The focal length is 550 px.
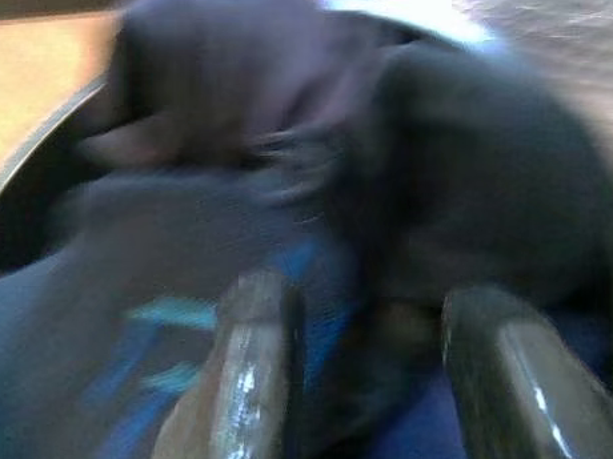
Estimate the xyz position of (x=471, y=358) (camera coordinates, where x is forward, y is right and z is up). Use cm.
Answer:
(7.9, 2.4, -1.9)

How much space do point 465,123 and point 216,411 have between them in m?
0.13

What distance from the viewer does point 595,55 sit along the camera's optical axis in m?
0.24

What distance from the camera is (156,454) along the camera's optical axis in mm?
62

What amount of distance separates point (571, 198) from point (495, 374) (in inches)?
4.31

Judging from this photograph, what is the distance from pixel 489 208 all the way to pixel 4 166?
0.21 m

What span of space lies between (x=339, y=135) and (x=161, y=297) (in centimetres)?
7.6

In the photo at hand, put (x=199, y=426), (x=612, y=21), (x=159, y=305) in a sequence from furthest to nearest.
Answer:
1. (x=612, y=21)
2. (x=159, y=305)
3. (x=199, y=426)

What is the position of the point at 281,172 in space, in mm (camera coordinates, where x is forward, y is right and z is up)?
(174, -8, 18)

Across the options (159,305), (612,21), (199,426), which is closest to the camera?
(199,426)

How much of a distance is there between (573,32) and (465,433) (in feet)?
0.67

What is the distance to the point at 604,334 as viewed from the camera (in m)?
0.17

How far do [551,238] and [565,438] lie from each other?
0.375ft

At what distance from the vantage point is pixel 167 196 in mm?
174

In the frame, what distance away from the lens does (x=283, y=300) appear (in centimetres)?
8.3

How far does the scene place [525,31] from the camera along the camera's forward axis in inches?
9.14

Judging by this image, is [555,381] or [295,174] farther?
[295,174]

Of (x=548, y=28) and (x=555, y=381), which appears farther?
(x=548, y=28)

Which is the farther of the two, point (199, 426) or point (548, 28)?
point (548, 28)

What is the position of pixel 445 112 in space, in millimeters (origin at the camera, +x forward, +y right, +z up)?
(170, 44, 37)

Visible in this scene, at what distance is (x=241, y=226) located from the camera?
0.532 ft

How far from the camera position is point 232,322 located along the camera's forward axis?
0.252 ft

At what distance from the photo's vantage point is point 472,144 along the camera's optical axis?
165 mm
